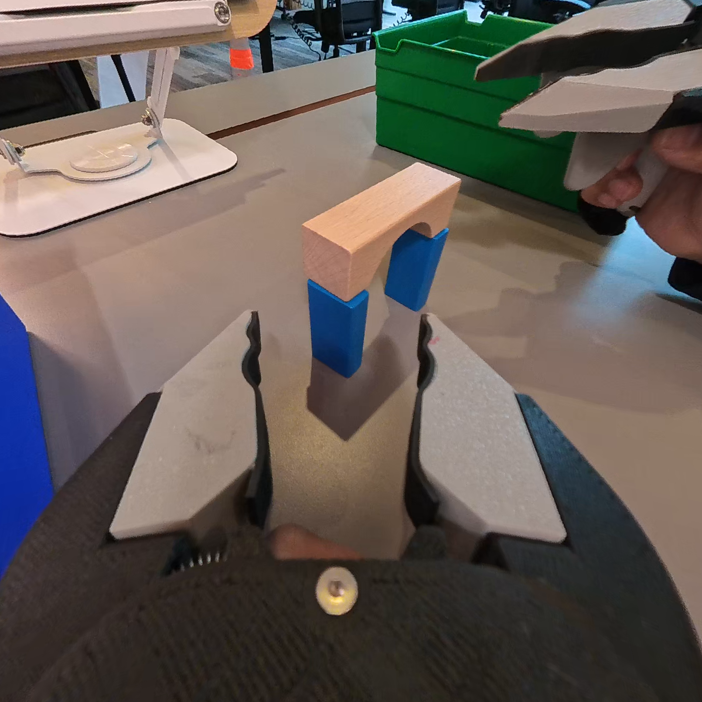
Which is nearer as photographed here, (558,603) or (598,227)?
(558,603)

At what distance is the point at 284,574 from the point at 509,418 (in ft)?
0.198

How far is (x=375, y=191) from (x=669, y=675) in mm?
178

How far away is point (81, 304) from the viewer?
0.235 metres

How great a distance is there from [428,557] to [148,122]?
489 mm

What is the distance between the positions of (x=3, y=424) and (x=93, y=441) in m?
0.042

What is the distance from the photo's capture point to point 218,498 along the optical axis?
6.6 centimetres

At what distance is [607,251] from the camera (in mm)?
311

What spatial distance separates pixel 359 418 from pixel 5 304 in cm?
21.2

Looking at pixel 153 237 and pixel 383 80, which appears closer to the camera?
pixel 153 237

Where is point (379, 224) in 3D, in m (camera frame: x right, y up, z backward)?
(0.012, 0.056, -0.156)

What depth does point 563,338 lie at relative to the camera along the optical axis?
0.243 meters

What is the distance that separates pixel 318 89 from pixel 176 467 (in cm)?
64.1

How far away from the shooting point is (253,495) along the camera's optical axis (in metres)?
0.071

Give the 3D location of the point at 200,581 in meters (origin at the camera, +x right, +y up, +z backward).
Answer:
(-0.022, -0.033, -0.050)

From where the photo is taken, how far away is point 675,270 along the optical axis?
0.888ft

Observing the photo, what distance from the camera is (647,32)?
167 mm

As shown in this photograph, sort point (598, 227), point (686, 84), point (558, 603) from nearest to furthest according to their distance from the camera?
point (558, 603) < point (686, 84) < point (598, 227)

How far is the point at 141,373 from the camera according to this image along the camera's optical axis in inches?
8.07

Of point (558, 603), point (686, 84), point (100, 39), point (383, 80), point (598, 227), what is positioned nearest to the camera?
point (558, 603)

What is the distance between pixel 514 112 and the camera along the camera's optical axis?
0.160m

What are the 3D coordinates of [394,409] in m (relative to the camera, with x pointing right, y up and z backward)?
(0.024, -0.033, -0.201)

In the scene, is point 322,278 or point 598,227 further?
point 598,227
